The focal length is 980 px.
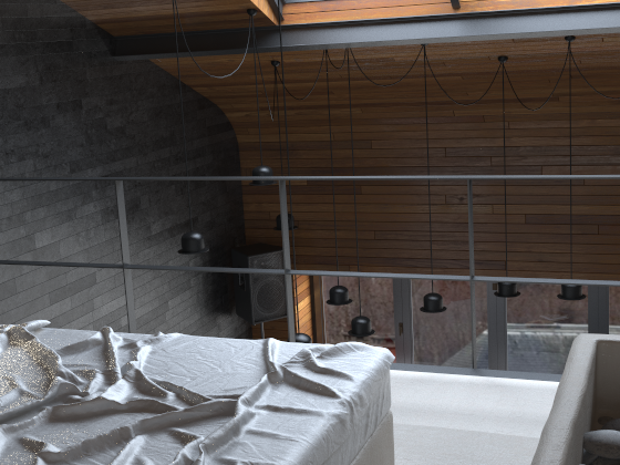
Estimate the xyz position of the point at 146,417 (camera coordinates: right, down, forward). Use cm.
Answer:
(-42, 47, 250)

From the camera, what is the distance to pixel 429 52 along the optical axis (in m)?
7.52

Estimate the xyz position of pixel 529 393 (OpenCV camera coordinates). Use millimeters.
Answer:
(953, 699, 4306)

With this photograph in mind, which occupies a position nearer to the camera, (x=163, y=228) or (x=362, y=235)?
(x=163, y=228)

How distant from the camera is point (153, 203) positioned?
8.27m

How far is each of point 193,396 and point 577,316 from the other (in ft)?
24.5

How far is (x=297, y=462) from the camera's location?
7.57 feet

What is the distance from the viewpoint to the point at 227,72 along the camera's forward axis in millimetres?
8360

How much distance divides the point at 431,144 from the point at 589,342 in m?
6.16

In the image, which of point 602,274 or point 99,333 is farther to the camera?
point 602,274

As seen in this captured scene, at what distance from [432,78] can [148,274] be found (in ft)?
9.41

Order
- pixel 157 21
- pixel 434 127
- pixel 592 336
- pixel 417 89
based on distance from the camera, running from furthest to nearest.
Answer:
pixel 434 127
pixel 417 89
pixel 157 21
pixel 592 336

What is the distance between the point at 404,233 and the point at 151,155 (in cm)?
265

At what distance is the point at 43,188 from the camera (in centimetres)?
681

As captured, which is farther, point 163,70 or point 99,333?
point 163,70

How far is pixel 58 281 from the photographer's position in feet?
23.0

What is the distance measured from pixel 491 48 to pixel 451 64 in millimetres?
490

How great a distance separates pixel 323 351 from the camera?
299 centimetres

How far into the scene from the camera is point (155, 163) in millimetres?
8290

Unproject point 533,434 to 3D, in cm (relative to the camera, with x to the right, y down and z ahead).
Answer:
(87, 79, 388)

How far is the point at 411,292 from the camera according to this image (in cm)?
1008

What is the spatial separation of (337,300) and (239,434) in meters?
5.28

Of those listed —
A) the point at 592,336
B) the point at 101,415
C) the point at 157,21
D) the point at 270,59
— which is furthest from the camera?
the point at 270,59
